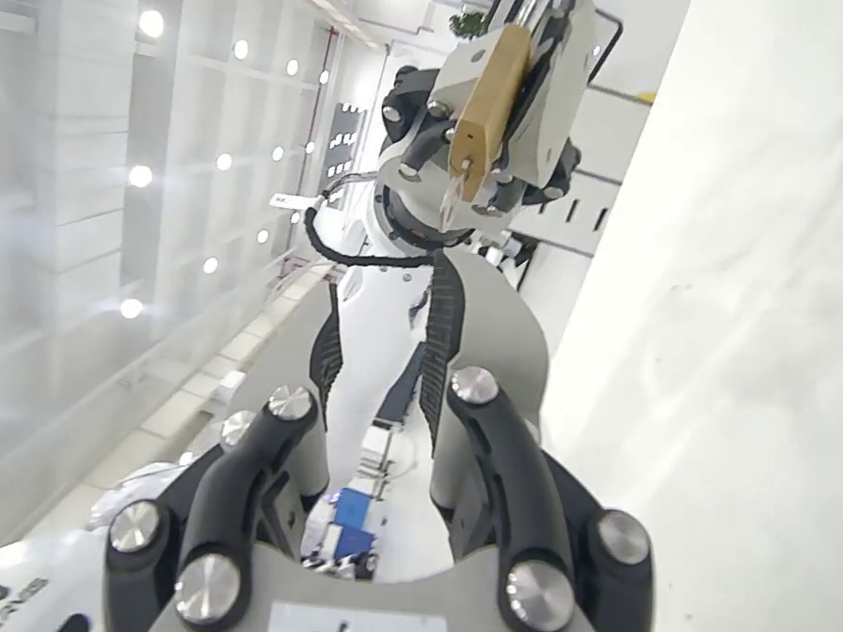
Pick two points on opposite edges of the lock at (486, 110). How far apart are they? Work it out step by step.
Physical size ~ 1.4 cm
Edge pixels: (465, 103), (508, 118)
Size in the image = sqrt((508 - 465)**2 + (118 - 103)**2) = 46 px
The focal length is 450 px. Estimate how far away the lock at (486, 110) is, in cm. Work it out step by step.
Distance = focal length * physical size / size in the image = 450 * 1.4 / 46 = 13.7 cm
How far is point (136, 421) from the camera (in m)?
6.474
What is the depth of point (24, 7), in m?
3.588
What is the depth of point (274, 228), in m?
7.822
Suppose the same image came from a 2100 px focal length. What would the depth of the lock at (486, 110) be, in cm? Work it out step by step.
Distance = focal length * physical size / size in the image = 2100 * 1.4 / 46 = 63.9 cm
